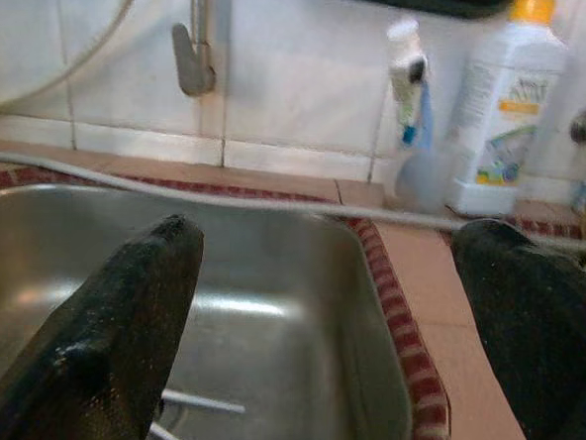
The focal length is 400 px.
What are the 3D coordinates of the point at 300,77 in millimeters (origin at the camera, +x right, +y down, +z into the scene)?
(9, -173, 475)

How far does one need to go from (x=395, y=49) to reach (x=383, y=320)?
0.25 m

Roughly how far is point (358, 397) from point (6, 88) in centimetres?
53.2

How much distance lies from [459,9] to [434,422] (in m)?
0.41

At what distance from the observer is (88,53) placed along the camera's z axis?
43.2cm

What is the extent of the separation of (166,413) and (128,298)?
367 mm

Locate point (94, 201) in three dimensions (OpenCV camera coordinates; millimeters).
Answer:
(-224, -21, 442)

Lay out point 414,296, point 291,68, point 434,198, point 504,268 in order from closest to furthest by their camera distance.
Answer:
point 504,268 < point 414,296 < point 434,198 < point 291,68

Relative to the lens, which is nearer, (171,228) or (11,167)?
(171,228)

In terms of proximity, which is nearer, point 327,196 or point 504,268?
point 504,268

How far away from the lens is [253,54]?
46.2cm

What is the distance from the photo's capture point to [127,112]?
0.49 m

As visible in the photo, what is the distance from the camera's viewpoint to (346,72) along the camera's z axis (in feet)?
1.55

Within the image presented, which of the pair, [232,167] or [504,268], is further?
[232,167]

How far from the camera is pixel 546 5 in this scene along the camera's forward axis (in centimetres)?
38.7

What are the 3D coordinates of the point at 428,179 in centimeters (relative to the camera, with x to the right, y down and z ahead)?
(14.0, -4.2, 40.9)

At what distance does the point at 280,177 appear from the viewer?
50.7cm

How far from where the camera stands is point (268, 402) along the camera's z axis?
1.305 ft

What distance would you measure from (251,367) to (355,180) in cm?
26.6

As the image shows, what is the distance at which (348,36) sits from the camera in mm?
454

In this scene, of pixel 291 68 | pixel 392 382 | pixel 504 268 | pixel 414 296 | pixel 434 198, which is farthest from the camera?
pixel 291 68

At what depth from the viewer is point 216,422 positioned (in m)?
0.37

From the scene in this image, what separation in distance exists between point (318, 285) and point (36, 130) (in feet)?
1.34
